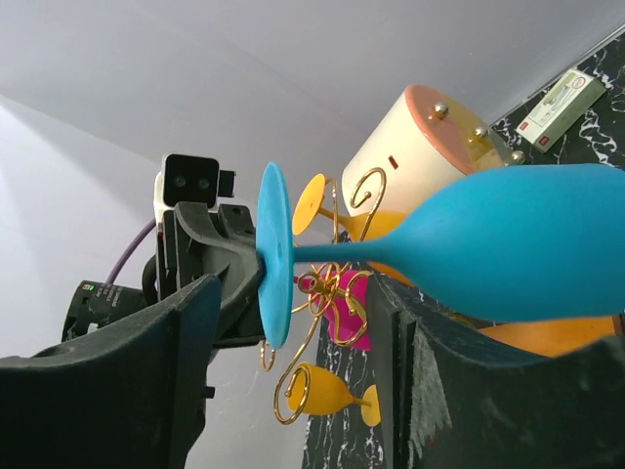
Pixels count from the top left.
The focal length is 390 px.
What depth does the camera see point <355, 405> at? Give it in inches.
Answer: ~30.5 inches
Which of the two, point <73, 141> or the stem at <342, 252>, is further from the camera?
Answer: point <73, 141>
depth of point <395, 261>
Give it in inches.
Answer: ~6.6 inches
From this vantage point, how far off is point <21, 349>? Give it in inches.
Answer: ~28.5 inches
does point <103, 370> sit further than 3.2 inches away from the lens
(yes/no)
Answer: no
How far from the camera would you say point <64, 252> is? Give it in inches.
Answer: ~32.3 inches
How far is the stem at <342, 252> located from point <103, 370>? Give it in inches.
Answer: ~4.4 inches
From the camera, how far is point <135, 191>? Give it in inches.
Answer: ~37.2 inches
